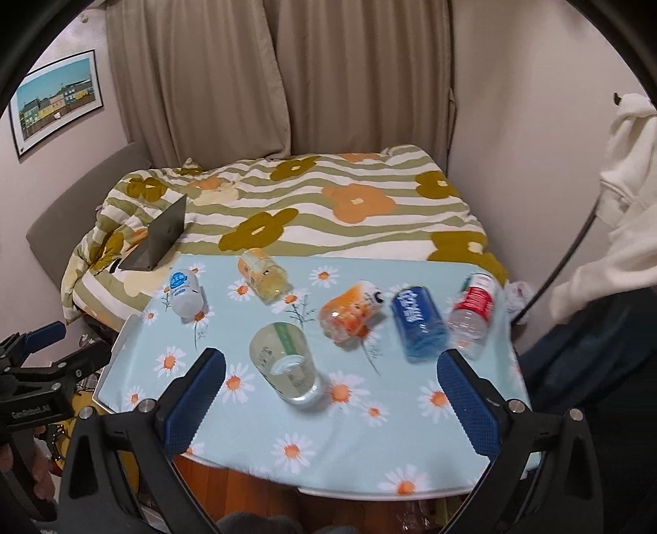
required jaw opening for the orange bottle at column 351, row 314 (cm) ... 5.5
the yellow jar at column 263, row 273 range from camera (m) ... 0.396
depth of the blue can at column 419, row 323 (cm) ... 31.2
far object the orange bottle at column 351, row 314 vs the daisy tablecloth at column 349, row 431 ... orange bottle
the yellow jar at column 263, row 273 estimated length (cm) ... 10.0
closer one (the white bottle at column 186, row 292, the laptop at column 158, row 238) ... white bottle
